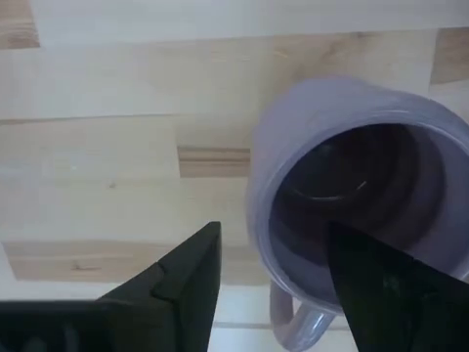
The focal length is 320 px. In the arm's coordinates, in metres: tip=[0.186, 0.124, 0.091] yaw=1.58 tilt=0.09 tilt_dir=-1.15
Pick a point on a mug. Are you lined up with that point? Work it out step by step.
Mug: pixel (371, 160)
Going straight down, the gripper lands at: (274, 231)
Gap right in the image: about 0.060 m
Gap up in the image: about -0.005 m (as if seen from straight overhead; perspective puts the point's pixel above the landing spot)
Image right, in the arm's axes = (cos(yaw), sin(yaw)) = (cos(1.58), sin(1.58)) = (-0.009, 1.000)
Image up, in the arm's axes = (-sin(yaw), cos(yaw)) = (-1.000, -0.009)
Move = gap right * image right + gap up * image up = 0.060 * (-0.009, 1.000) + (-0.005) * (-1.000, -0.009) = (0.004, 0.060) m
Goal = tip + move = (0.186, 0.124) + (0.004, 0.060) = (0.190, 0.184) m
Distance to move = sqrt(0.004^2 + 0.060^2) = 0.060 m
Lined up (within 0.02 m)? 0.060 >= 0.02, so no
